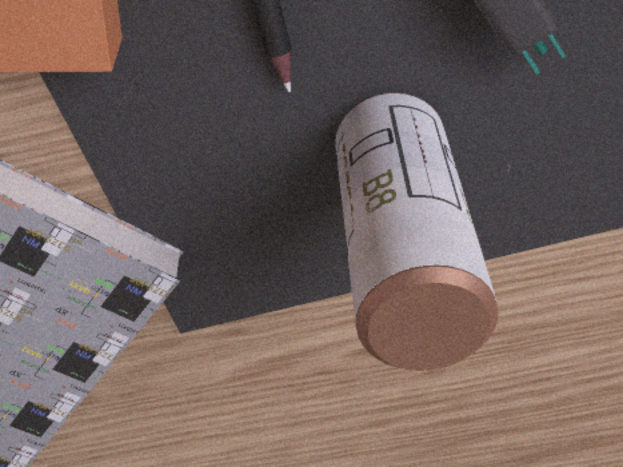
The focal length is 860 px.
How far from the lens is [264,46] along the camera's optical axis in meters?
0.382

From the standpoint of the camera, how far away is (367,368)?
0.529m

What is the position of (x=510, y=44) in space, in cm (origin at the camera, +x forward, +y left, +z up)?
(36.3, -8.4, 8.0)

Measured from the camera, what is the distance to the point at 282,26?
0.376 m

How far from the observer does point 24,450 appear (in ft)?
1.719

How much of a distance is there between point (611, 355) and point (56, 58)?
36.8cm

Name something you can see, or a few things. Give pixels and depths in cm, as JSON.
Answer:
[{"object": "can", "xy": [410, 238], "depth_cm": 32.0}]

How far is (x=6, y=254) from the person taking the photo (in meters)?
0.430

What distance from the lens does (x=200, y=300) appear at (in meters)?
0.487

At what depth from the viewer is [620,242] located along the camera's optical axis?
18.66 inches

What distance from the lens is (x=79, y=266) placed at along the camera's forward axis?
437 millimetres

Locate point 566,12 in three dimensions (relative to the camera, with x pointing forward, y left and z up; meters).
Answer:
(0.388, -0.115, 0.099)
